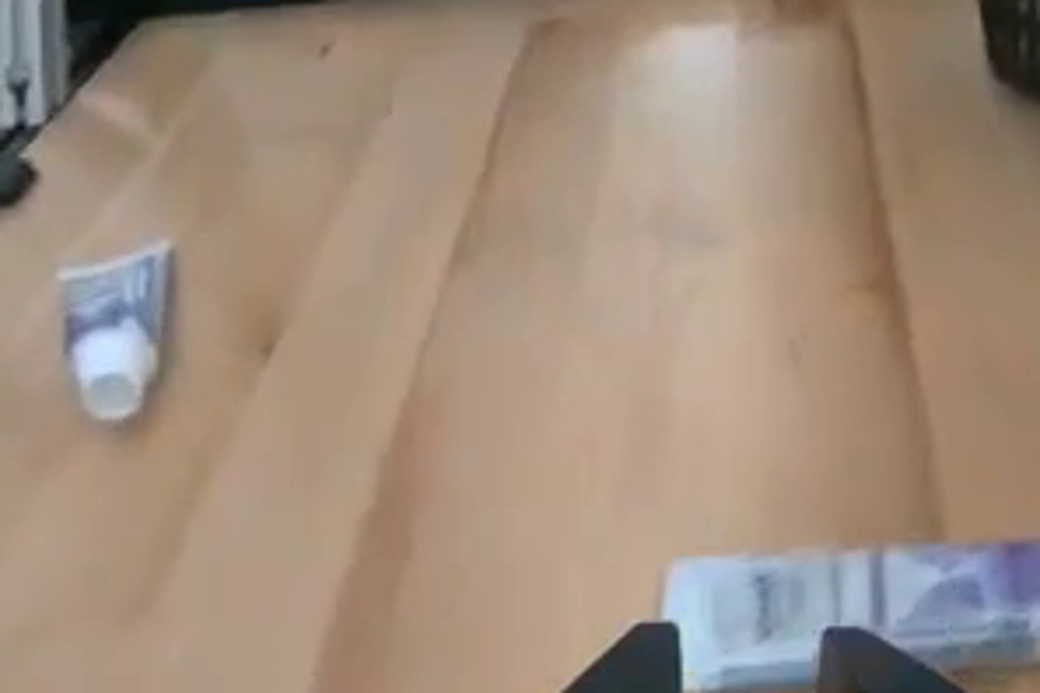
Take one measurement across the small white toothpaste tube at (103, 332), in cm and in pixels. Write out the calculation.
Actual size: about 2.6 cm
Edge pixels: (64, 332), (162, 332)
Size in the image = 162 - 64 = 98 px
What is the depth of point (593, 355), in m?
0.315
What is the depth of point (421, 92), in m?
0.450
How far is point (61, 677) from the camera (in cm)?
24.9
